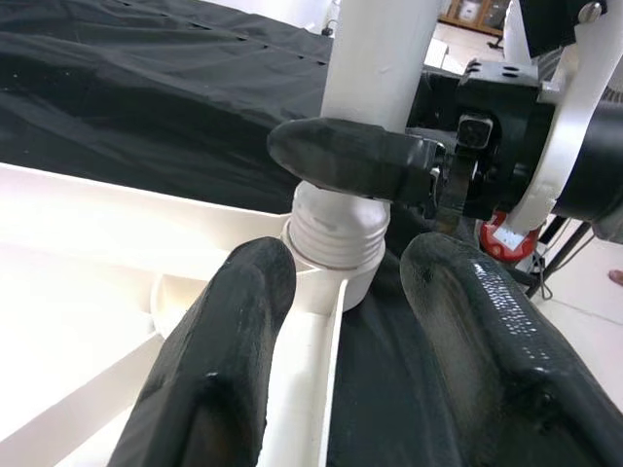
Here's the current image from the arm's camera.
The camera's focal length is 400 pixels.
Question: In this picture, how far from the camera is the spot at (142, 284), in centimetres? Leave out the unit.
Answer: 21

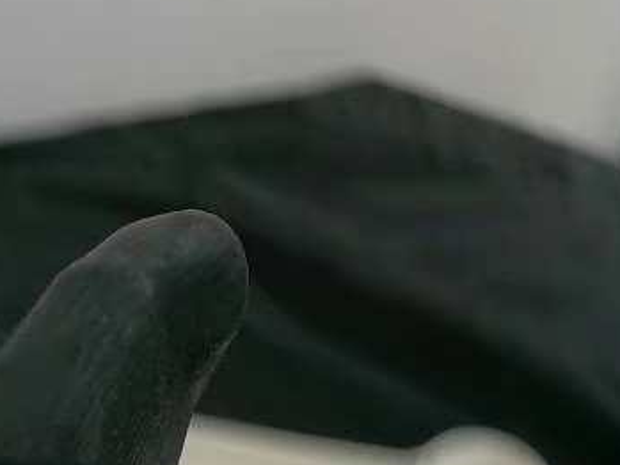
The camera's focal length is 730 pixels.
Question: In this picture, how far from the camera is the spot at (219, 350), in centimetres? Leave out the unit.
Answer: 10

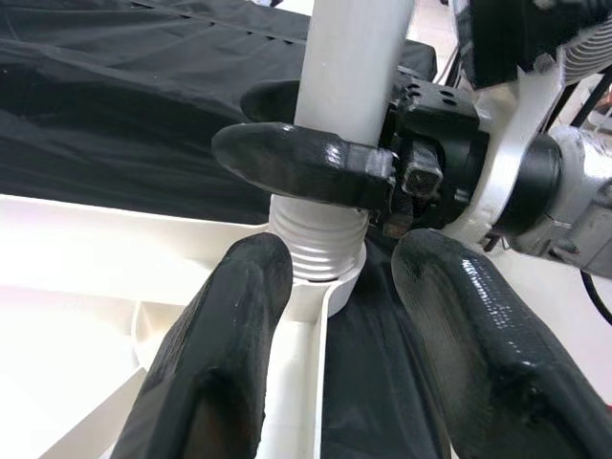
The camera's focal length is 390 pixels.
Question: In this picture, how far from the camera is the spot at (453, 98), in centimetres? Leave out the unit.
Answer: 15

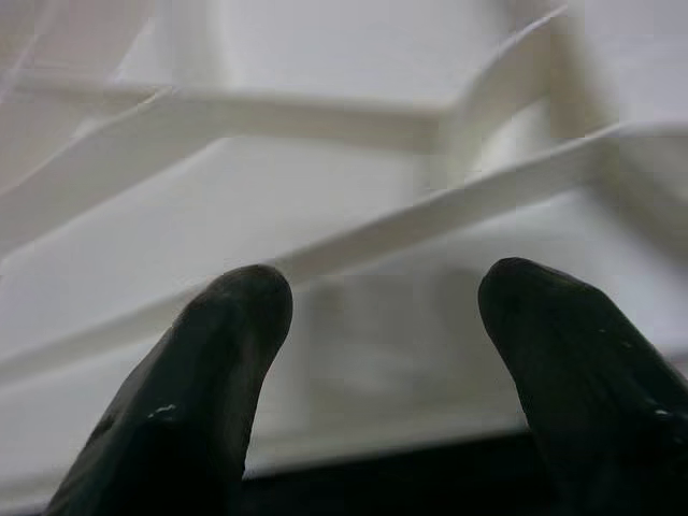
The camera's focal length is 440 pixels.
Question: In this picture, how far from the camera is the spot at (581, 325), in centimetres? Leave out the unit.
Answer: 7

